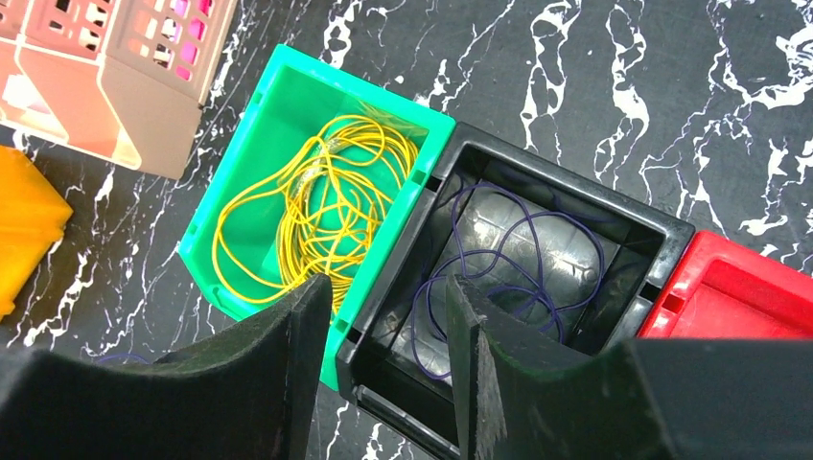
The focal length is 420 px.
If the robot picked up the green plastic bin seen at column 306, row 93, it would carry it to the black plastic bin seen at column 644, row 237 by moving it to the right in the frame.
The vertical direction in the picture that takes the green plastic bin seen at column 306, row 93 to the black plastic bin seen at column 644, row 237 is down.
